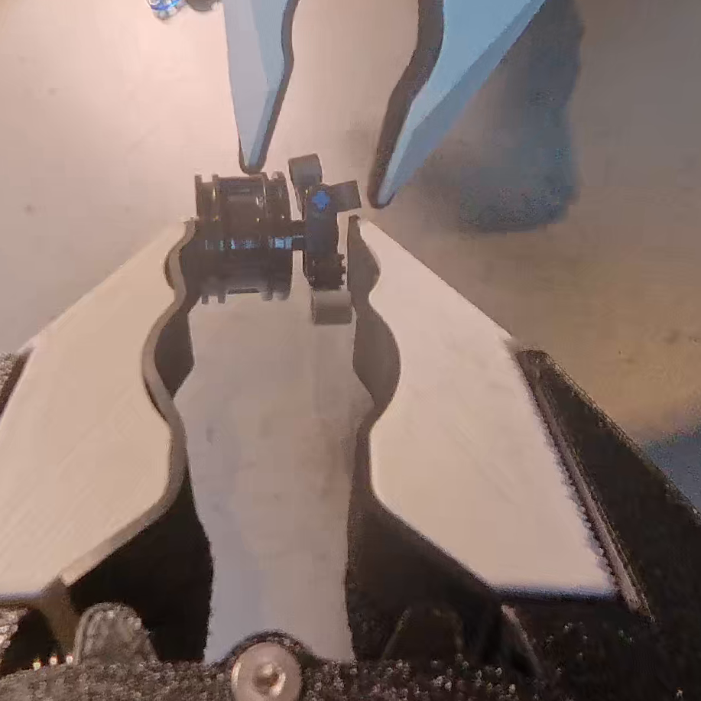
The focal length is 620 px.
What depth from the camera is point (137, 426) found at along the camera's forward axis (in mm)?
80

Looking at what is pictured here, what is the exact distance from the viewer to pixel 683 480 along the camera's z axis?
0.509 feet

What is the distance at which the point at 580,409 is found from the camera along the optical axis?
0.090m

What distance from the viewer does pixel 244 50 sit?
131 mm

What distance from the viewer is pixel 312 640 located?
0.160 m
